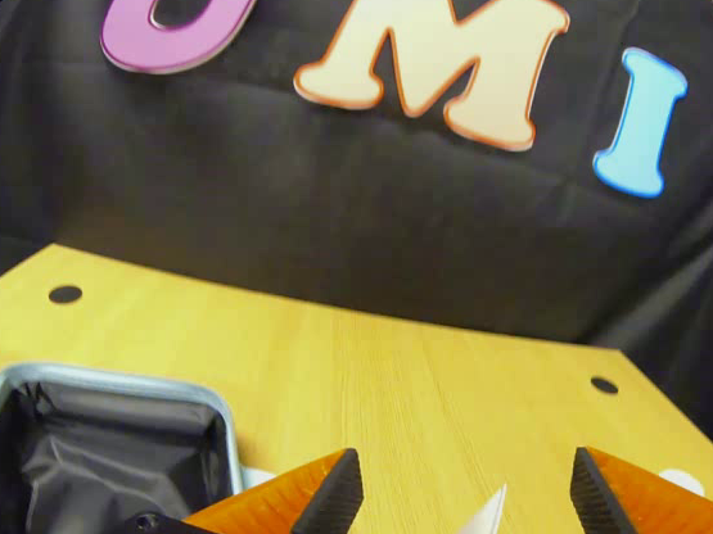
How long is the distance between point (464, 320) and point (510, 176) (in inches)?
11.44

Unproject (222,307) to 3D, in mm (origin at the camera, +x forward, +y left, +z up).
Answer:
(595, 204, -65)

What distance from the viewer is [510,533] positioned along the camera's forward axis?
287 mm

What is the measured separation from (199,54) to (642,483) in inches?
25.97

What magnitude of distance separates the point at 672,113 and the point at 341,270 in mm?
668

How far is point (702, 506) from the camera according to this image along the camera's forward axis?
62mm

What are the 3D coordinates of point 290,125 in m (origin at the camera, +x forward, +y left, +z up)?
(0.554, 0.103, 0.226)

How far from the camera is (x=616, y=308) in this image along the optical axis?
2.282ft

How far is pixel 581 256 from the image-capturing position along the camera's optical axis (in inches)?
25.25

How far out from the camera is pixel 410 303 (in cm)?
67.2

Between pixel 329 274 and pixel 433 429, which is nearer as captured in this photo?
pixel 433 429

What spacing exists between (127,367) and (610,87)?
827mm

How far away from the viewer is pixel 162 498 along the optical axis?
25.2 centimetres

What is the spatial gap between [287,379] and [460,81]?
1.659 feet

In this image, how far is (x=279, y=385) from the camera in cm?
46.0

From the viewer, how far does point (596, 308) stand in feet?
2.271

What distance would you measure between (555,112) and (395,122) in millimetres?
251

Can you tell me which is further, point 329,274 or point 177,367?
point 329,274

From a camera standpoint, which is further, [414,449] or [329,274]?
[329,274]

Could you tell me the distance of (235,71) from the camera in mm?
512

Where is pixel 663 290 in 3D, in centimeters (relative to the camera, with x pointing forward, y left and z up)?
(68.5, -63.6, -5.2)
